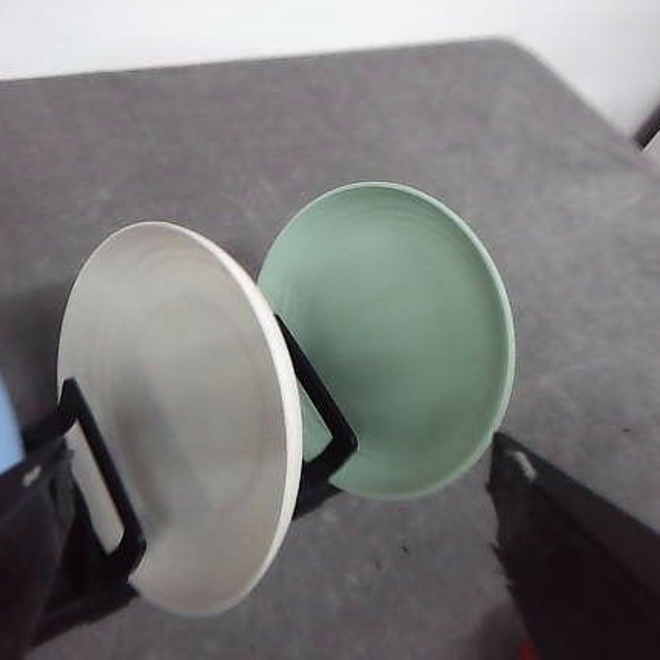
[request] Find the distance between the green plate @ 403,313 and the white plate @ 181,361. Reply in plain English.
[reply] Straight-line distance, the green plate @ 403,313 to the white plate @ 181,361: 15.1 cm.
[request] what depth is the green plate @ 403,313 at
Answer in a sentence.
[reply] Relative to the camera, the green plate @ 403,313 sits at a depth of 46.1 cm.
